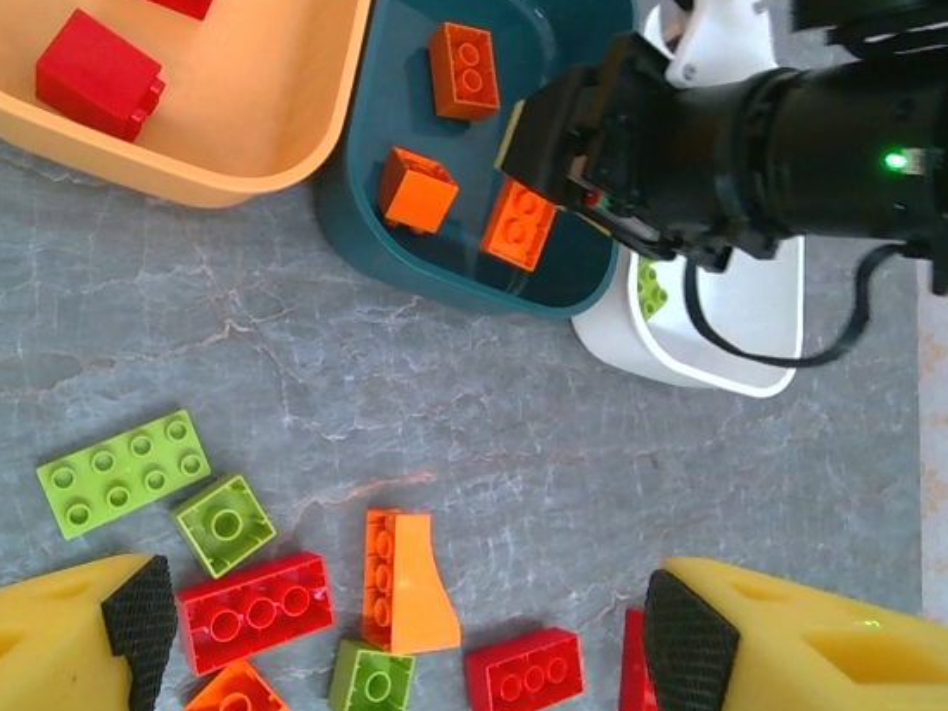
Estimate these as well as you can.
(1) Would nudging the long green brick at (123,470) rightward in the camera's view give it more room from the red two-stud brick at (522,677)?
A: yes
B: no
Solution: B
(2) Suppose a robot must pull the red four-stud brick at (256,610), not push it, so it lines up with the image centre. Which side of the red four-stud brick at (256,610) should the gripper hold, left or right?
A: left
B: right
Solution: B
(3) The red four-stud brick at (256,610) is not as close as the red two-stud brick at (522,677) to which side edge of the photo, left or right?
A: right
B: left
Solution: A
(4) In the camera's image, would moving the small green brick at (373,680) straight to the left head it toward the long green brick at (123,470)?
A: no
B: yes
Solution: B
